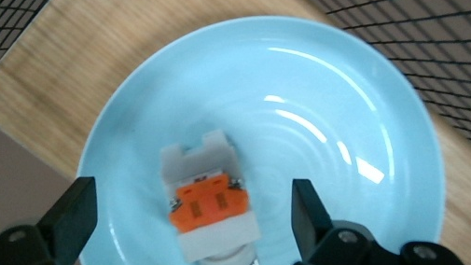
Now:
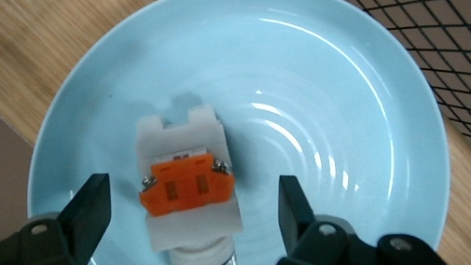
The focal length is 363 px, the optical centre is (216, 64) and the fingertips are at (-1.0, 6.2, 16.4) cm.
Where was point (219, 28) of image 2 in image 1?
[223, 61]
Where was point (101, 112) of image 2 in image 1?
[127, 146]
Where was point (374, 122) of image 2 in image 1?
[371, 128]
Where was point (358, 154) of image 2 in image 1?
[359, 157]
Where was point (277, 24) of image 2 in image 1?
[274, 51]
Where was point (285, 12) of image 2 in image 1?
[281, 40]
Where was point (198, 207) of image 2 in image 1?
[220, 221]
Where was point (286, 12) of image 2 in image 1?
[282, 40]
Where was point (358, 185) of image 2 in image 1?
[362, 184]
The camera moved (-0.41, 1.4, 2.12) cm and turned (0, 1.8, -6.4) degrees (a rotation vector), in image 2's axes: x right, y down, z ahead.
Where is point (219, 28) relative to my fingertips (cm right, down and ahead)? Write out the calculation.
Match in image 1: (223, 61)
Lens distortion: small
Without the rotation = (223, 61) rotated by (0, -1.8, 6.4) degrees = (212, 61)
Shift in y = 61 - 28 = 33 px
Pixels from centre = 61 - 64 = -3 px
Depth = (focal length · move down - pixels from centre · move ahead) / shift = (363 · 1.4 - (-3) · 2.12) / 33 = (508.2 - (-6.36)) / 33 = 514.56 / 33 = 15.6 cm
Right of the camera = (x - centre x) · depth / focal length = (219 - 216) · 15.6 / 363 = 0.1 cm
Down from the camera = (y - centre y) · depth / focal length = (28 - 64) · 15.6 / 363 = -1.5 cm
From the fingertips = (right, down, depth) - fingertips = (0.1, -1.5, 15.6) - (-1.0, 6.2, 16.4) = (1.1, -7.7, -0.8) cm
Would the fingertips close on that exact spot? no
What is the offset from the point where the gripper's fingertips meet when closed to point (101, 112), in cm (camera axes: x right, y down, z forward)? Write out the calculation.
Match in image 1: (127, 146)
Lens distortion: small
Without the rotation = (127, 146) rotated by (0, -1.8, 6.4) degrees = (106, 136)
Shift in y = 136 - 112 = 24 px
Pixels from centre = 136 - 64 = 72 px
Depth = (focal length · move down - pixels from centre · move ahead) / shift = (363 · 1.4 - 72 · 2.12) / 24 = (508.2 - 152.64) / 24 = 355.56 / 24 = 14.8 cm
Right of the camera = (x - centre x) · depth / focal length = (101 - 216) · 14.8 / 363 = -4.7 cm
Down from the camera = (y - centre y) · depth / focal length = (112 - 64) · 14.8 / 363 = 2.0 cm
From the fingertips = (right, down, depth) - fingertips = (-4.7, 2.0, 14.8) - (-1.0, 6.2, 16.4) = (-3.7, -4.2, -1.6) cm
Would the fingertips close on that exact spot? no
